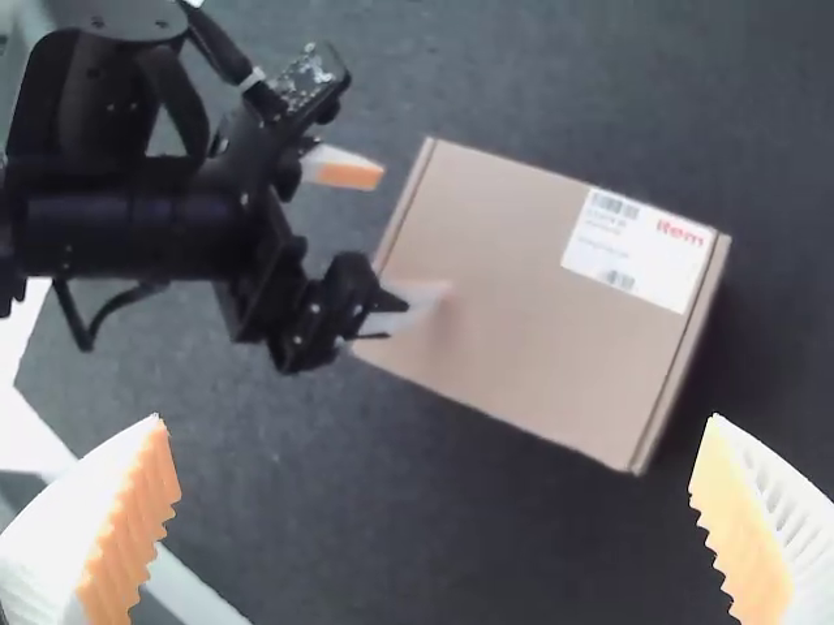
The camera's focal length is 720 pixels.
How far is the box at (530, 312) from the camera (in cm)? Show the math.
True span: about 12.8 cm
Edges: (492, 415), (581, 182)
Span in pixels = sqrt((581 - 492)^2 + (415 - 182)^2) = 249 px
Depth = focal length * true span / span in pixels = 720 * 12.8 / 249 = 37.0 cm
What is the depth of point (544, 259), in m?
0.358
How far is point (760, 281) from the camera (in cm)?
40.0
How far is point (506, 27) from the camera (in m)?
0.495
